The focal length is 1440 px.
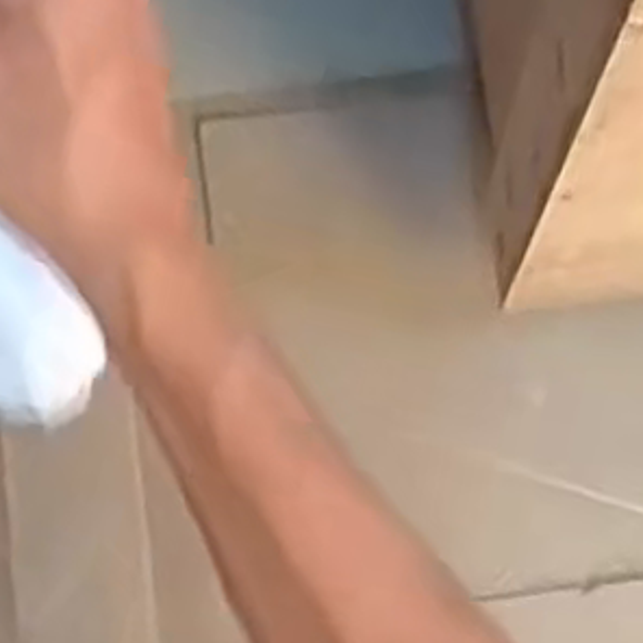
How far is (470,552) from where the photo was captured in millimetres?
1327

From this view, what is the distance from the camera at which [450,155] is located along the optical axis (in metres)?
1.47

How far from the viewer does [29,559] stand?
138.3cm

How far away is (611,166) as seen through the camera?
0.91m

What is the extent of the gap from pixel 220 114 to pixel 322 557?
1.19 m

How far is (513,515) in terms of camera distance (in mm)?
1321

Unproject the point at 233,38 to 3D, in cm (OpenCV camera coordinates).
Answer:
(-9.4, -30.7, 160.3)

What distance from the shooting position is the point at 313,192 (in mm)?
1450

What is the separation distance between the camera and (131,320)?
0.36 meters

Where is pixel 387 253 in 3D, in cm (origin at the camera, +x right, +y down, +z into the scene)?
(6.6, -6.7, 142.0)

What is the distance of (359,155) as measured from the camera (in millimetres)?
1469

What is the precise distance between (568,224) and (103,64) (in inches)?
27.64

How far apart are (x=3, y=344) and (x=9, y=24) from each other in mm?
107

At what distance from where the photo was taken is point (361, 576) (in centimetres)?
34.2

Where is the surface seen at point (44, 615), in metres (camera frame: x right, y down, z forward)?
(-0.262, 0.279, 1.377)
